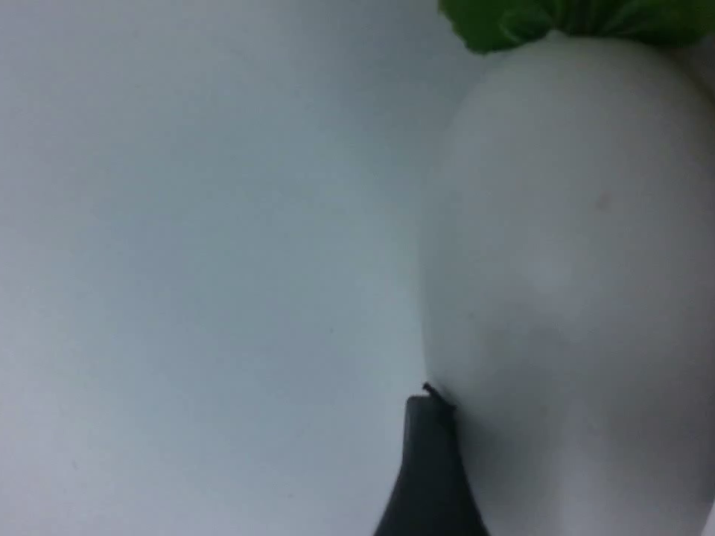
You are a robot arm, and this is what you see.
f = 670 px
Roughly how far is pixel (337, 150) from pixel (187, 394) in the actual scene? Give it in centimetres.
6.4 centimetres.
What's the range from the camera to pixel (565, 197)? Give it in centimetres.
9.5 centimetres.
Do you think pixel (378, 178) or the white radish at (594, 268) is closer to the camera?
The white radish at (594, 268).
